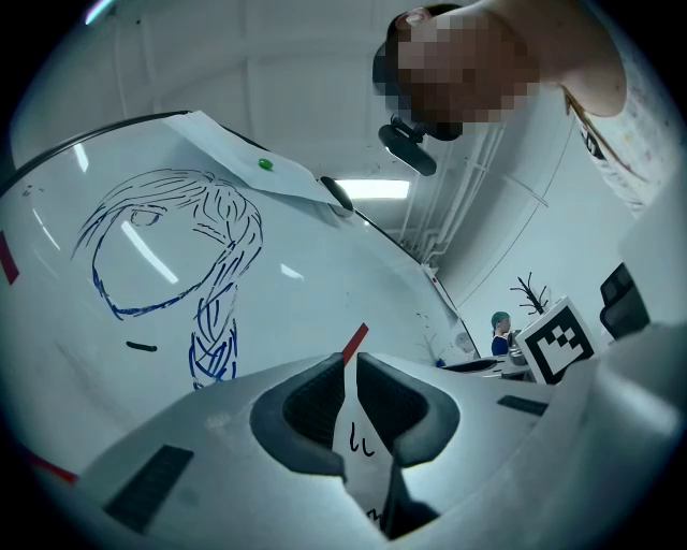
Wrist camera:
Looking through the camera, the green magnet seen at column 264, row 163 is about 24.4 centimeters away.
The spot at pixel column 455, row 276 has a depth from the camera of 282.6 centimeters.
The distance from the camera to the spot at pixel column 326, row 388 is 8.2 centimeters.
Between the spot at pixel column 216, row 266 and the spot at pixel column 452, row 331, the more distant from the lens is the spot at pixel column 452, row 331.
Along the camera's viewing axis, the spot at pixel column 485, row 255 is 222.8 centimeters out.
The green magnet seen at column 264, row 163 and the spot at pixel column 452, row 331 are 65.0 centimeters apart.
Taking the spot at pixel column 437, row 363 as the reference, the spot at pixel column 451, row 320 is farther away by 26.9 centimeters.
